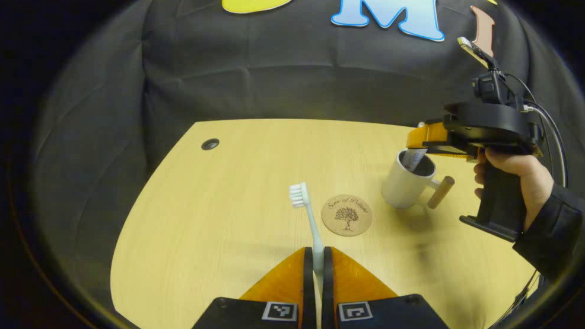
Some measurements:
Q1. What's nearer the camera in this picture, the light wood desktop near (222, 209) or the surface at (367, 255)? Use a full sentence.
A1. Measured from the camera, the closer of the light wood desktop near (222, 209) and the surface at (367, 255) is the surface at (367, 255).

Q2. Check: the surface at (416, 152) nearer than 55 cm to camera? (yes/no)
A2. yes

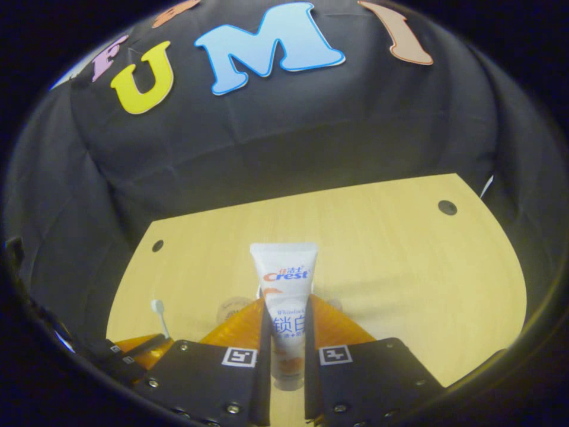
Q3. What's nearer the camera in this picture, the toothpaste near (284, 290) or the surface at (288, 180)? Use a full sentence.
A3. Measured from the camera, the closer of the toothpaste near (284, 290) and the surface at (288, 180) is the toothpaste near (284, 290).

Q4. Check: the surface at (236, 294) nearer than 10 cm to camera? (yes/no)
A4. no

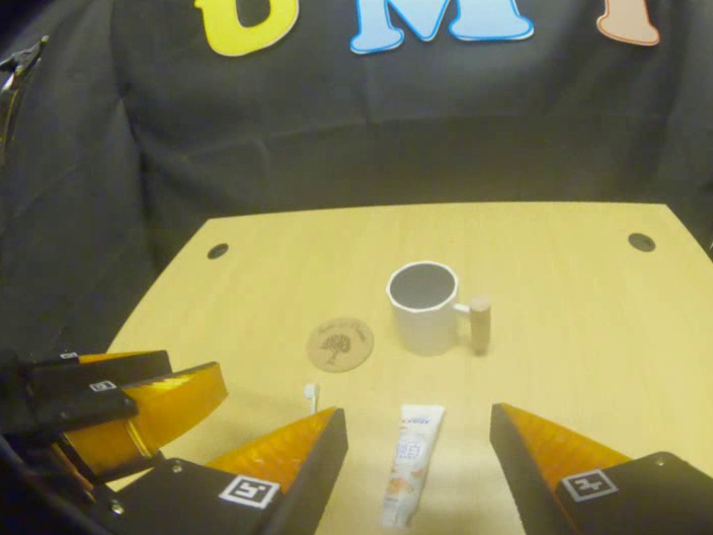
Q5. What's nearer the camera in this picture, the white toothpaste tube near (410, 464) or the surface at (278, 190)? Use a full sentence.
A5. Measured from the camera, the closer of the white toothpaste tube near (410, 464) and the surface at (278, 190) is the white toothpaste tube near (410, 464).

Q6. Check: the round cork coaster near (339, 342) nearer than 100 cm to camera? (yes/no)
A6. yes

